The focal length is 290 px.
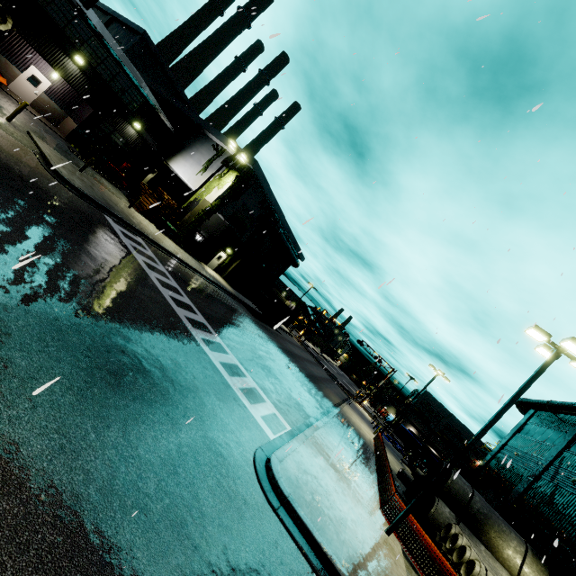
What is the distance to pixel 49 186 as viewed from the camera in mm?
12164

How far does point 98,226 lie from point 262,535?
13.6 meters

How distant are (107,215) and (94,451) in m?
15.0

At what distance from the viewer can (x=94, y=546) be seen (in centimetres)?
343

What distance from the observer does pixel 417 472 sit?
951 inches

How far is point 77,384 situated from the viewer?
202 inches

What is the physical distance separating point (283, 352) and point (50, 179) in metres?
22.7

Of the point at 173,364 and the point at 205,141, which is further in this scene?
the point at 205,141

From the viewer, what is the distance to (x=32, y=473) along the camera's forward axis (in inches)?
138

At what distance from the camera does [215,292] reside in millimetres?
24766

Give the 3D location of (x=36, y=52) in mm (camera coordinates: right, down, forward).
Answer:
(-18588, -17391, 21281)

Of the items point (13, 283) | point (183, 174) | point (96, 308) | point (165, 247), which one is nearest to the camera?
point (13, 283)

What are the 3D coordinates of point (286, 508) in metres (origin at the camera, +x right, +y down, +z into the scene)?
(-0.03, 5.43, 7.08)

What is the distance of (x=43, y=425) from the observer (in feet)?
13.4

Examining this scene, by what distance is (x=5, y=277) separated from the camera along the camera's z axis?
5812 millimetres

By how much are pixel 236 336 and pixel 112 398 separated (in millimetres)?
12608

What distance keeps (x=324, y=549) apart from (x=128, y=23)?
193 ft

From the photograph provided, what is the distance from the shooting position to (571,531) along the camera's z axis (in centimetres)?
1661

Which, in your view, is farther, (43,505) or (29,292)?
(29,292)

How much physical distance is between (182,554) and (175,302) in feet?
34.3

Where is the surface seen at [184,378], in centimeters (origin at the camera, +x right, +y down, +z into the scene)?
(-303, 266, 846)

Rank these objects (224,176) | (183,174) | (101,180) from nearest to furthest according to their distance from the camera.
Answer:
(101,180) → (224,176) → (183,174)
